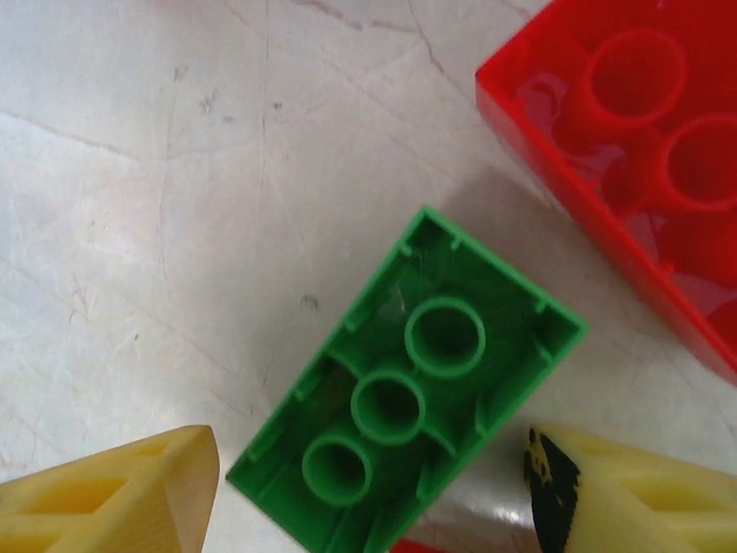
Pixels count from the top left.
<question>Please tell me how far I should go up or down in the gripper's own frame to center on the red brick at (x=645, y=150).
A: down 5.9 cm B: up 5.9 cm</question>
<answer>B</answer>
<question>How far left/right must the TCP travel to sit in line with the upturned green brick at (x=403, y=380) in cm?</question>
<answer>Right 0.6 cm</answer>
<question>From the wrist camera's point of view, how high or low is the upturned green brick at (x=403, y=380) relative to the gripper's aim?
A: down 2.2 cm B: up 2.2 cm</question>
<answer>B</answer>
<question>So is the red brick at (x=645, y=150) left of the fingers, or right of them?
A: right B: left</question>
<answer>A</answer>
